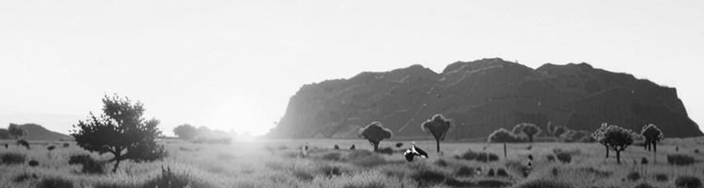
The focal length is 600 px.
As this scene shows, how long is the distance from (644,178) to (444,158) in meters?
20.6

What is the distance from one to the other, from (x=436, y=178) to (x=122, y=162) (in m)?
16.8

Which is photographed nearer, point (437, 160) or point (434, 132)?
point (437, 160)

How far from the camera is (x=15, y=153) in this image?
3914 centimetres

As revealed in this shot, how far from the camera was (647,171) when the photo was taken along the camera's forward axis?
2495 centimetres

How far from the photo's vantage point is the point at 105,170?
87.4 ft

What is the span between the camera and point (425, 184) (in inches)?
984

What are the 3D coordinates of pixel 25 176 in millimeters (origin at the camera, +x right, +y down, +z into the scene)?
(-11752, 2974, 22012)

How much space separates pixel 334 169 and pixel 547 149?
39282 mm

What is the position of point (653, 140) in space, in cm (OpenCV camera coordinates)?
(2655, 412, 5176)

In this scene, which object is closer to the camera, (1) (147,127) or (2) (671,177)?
(2) (671,177)

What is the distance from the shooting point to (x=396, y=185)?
14.6 metres

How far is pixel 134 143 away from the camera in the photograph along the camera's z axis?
95.7 feet

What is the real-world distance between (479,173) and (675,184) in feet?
39.2

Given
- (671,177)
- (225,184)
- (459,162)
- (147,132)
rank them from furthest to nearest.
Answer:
(459,162) → (147,132) → (671,177) → (225,184)

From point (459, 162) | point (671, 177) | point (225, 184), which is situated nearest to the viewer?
point (225, 184)

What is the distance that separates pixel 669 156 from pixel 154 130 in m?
32.7

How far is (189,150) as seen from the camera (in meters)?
61.1

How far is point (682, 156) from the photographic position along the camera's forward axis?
39.2m

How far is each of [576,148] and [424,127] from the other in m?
19.5

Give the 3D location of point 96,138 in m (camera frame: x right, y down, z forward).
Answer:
(-11.92, 2.05, 28.35)

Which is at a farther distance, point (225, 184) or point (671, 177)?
point (671, 177)

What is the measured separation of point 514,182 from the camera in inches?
1055
